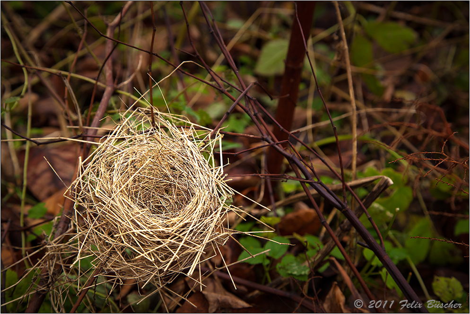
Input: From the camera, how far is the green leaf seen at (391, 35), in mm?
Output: approximately 384 mm
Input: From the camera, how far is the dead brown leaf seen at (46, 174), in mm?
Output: approximately 311 mm
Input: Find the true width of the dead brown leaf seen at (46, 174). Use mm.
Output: approximately 54 mm
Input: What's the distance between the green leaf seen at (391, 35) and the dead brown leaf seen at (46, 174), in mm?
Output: approximately 371 mm
